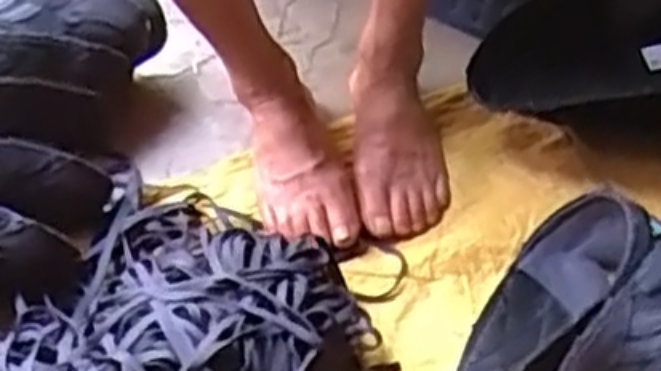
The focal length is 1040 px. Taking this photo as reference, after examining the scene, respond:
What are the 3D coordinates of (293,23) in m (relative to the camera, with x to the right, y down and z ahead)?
(-0.041, -0.179, 1.138)

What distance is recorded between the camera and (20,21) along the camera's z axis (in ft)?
3.092

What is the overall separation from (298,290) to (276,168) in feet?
0.606

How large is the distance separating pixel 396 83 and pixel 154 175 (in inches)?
9.61

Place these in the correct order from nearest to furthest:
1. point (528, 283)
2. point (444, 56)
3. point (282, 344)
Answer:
point (282, 344)
point (528, 283)
point (444, 56)

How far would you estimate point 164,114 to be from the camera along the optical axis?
3.450 feet

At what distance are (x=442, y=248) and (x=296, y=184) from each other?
5.60 inches

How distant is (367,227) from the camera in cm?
92.6

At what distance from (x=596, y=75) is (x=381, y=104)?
0.207m

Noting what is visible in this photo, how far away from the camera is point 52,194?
891 millimetres

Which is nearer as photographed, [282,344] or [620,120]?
[282,344]

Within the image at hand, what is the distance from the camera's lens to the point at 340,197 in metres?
0.939

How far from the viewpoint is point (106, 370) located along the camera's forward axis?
75.4cm

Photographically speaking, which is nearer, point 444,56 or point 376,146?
point 376,146

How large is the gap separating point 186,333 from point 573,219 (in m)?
0.361

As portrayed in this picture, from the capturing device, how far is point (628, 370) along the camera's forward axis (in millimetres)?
747

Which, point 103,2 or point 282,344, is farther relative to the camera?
point 103,2

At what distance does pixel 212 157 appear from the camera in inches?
40.34

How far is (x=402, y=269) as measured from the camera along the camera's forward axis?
0.918 metres

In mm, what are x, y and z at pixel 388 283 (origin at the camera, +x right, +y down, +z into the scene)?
(50, 85, 908)

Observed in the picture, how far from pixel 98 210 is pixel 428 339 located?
1.028ft

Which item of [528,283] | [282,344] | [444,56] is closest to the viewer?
[282,344]

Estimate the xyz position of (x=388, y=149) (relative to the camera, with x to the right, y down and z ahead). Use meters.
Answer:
(0.053, -0.033, 0.954)
